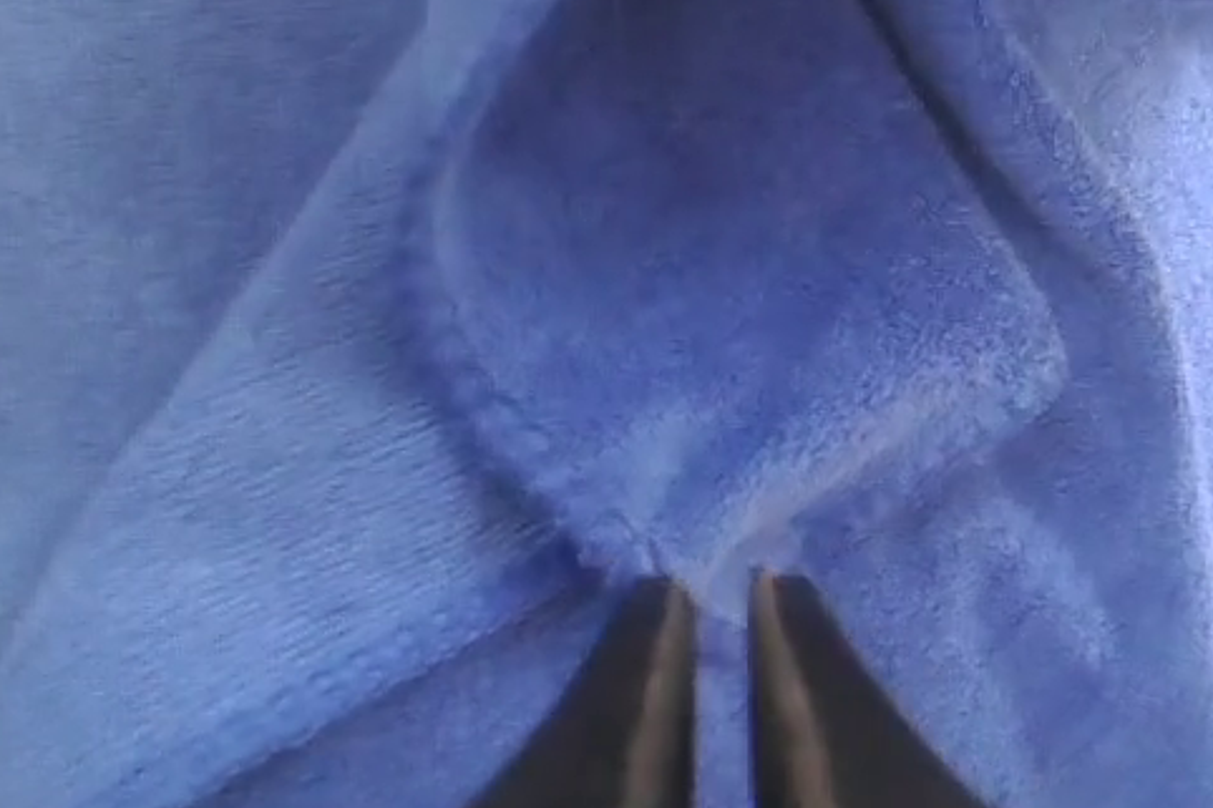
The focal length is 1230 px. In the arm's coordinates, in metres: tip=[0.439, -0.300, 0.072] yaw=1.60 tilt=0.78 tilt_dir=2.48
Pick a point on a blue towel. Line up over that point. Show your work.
Blue towel: pixel (464, 205)
Going straight down, the gripper lands at: (556, 654)
Error right in the image ~ -0.014 m
Error up in the image ~ 0.054 m
Image right, in the arm's axes = (cos(yaw), sin(yaw)) = (cos(1.60), sin(1.60)) = (-0.029, 1.000)
Image up, in the arm's axes = (-sin(yaw), cos(yaw)) = (-1.000, -0.029)
Move = error right * image right + error up * image up = -0.014 * (-0.029, 1.000) + 0.054 * (-1.000, -0.029) = (-0.054, -0.016) m
Goal = tip + move = (0.439, -0.300) + (-0.054, -0.016) = (0.385, -0.316) m
Length of the move = sqrt((-0.054)**2 + (-0.016)**2) = 0.056 m
Lined up to begin with (within 0.02 m)? 0.056 >= 0.02, so no
